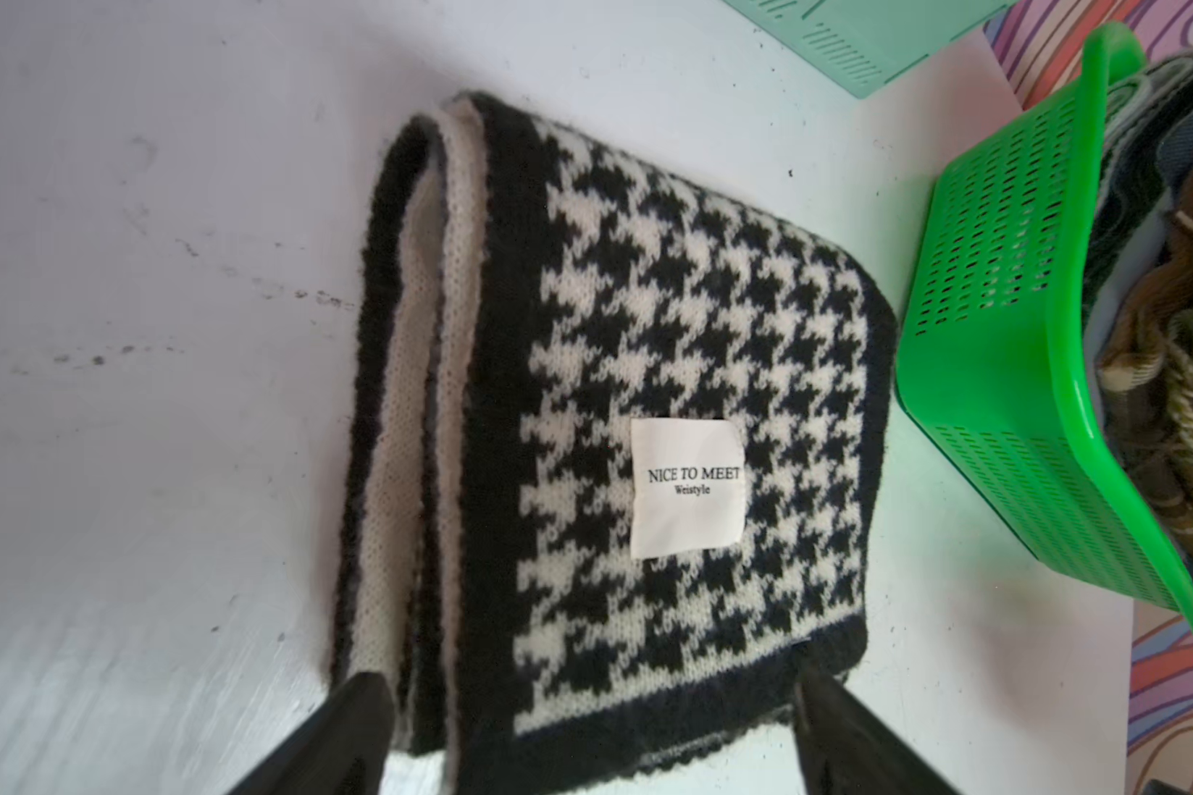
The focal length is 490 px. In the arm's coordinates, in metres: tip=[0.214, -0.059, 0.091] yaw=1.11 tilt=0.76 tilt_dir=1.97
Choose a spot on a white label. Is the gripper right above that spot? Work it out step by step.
White label: at (685, 454)
Going straight down, the gripper lands at: (500, 636)
Offset right in the picture ≈ 0.068 m
Offset up in the picture ≈ 0.047 m
Picture right, in the arm's axes = (cos(yaw), sin(yaw)) = (cos(1.11), sin(1.11)) = (0.445, 0.896)
Picture up, in the arm's axes = (-sin(yaw), cos(yaw)) = (-0.896, 0.445)
Move = offset right · picture right + offset up · picture up = 0.068 · (0.445, 0.896) + 0.047 · (-0.896, 0.445) = (-0.012, 0.082) m
Goal = tip + move = (0.214, -0.059) + (-0.012, 0.082) = (0.202, 0.023) m
Length of the move = √((-0.012)² + 0.082²) = 0.083 m
Lined up (within 0.02 m)? 0.083 ≥ 0.02, so no
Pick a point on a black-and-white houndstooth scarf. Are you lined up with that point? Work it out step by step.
Black-and-white houndstooth scarf: at (579, 294)
Going straight down, the gripper lands at: (500, 636)
Offset right in the picture ≈ 0.021 m
Offset up in the picture ≈ 0.091 m
Picture right, in the arm's axes = (cos(yaw), sin(yaw)) = (cos(1.11), sin(1.11)) = (0.445, 0.896)
Picture up, in the arm's axes = (-sin(yaw), cos(yaw)) = (-0.896, 0.445)
Move = offset right · picture right + offset up · picture up = 0.021 · (0.445, 0.896) + 0.091 · (-0.896, 0.445) = (-0.072, 0.059) m
Goal = tip + move = (0.214, -0.059) + (-0.072, 0.059) = (0.142, 0.000) m
Length of the move = √((-0.072)² + 0.059²) = 0.093 m
Lined up (within 0.02 m)? 0.093 ≥ 0.02, so no
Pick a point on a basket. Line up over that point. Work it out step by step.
Basket: at (989, 357)
Going straight down, the gripper lands at: (500, 636)
Offset right in the picture ≈ 0.260 m
Offset up in the picture ≈ 0.095 m
Picture right, in the arm's axes = (cos(yaw), sin(yaw)) = (cos(1.11), sin(1.11)) = (0.445, 0.896)
Picture up, in the arm's axes = (-sin(yaw), cos(yaw)) = (-0.896, 0.445)
Move = offset right · picture right + offset up · picture up = 0.260 · (0.445, 0.896) + 0.095 · (-0.896, 0.445) = (0.031, 0.275) m
Goal = tip + move = (0.214, -0.059) + (0.031, 0.275) = (0.245, 0.216) m
Length of the move = √(0.031² + 0.275²) = 0.277 m
Lined up before the move (within 0.02 m)? 0.277 ≥ 0.02, so no
